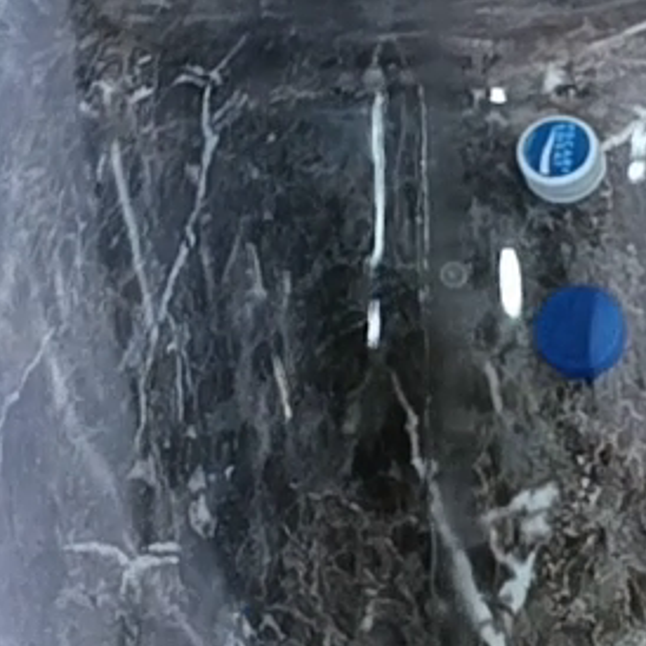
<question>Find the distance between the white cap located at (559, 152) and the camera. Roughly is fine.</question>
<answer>The white cap located at (559, 152) sits about 29 cm away.</answer>
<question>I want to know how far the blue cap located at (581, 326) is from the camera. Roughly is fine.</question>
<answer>Looks like 26 cm.</answer>
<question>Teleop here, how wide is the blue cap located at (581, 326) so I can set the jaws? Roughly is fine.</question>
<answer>That'd be about 3 cm.</answer>
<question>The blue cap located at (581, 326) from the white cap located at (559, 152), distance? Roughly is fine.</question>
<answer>approx 7 cm</answer>
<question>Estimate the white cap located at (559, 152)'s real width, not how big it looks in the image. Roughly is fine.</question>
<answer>My estimate is 3 cm.</answer>
